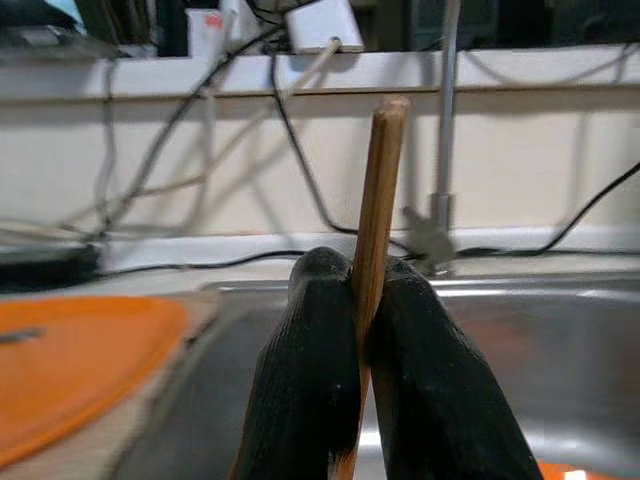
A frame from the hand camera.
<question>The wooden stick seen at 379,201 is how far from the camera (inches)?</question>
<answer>Somewhere near 2.7 inches.</answer>
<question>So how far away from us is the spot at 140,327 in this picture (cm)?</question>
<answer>Roughly 31.6 centimeters.</answer>
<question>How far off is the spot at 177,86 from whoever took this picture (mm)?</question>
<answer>Approximately 429 millimeters.</answer>
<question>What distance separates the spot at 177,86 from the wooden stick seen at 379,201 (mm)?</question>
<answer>approx 424 millimeters</answer>
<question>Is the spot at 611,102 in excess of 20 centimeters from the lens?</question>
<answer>Yes</answer>
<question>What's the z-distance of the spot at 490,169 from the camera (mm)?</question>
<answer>I'd estimate 486 millimeters.</answer>
